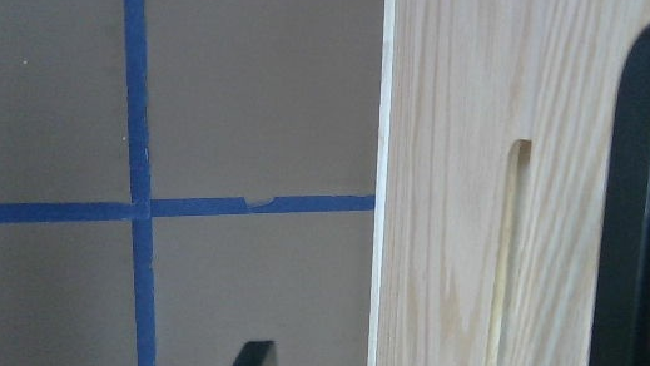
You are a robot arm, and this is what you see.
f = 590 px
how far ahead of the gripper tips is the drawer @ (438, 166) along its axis 13.3 cm.
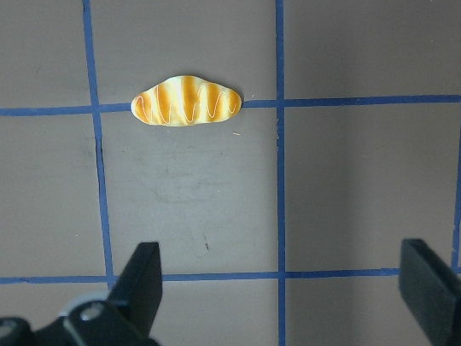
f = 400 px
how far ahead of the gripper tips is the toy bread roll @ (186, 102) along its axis 33.9 cm.
